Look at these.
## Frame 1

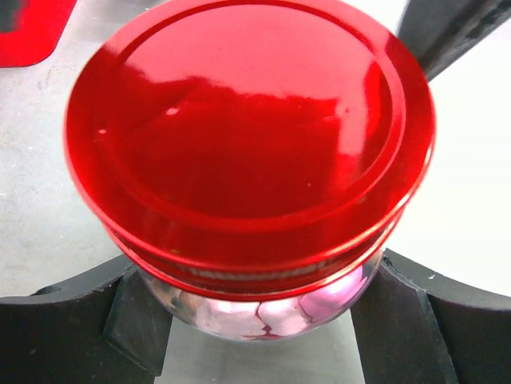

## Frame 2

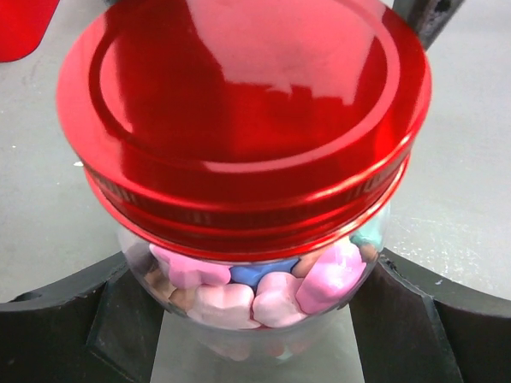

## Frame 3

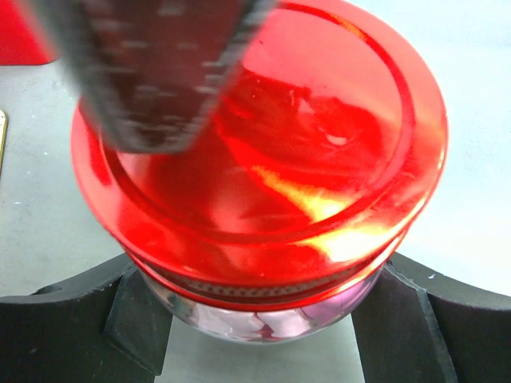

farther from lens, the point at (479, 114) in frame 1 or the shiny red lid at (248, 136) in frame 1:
the point at (479, 114) in frame 1
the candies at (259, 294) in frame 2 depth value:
80 millimetres
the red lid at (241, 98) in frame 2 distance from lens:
56 millimetres
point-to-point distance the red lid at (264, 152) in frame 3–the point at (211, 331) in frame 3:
56 millimetres
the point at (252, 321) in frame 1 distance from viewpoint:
75 millimetres
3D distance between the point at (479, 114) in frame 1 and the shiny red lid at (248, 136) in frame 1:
226 millimetres
